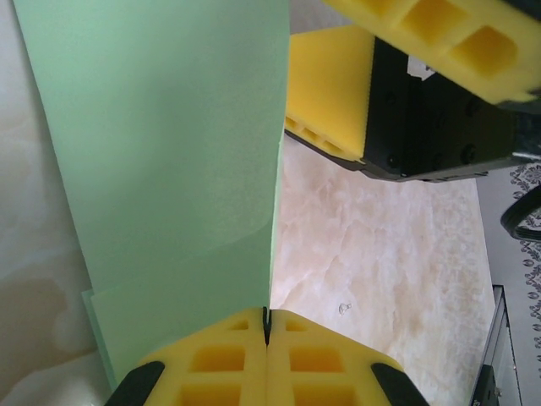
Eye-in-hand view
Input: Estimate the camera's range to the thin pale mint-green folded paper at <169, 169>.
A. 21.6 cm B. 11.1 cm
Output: B. 11.1 cm
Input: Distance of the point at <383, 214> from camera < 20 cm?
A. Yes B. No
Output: B. No
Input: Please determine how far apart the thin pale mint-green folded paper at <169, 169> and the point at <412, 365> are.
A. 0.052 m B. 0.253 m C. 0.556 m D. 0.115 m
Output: B. 0.253 m
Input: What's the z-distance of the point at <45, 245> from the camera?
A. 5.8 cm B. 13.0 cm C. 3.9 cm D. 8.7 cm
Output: D. 8.7 cm
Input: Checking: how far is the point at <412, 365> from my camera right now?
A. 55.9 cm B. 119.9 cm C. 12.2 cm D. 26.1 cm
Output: D. 26.1 cm
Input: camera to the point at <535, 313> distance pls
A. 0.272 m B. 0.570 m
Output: B. 0.570 m
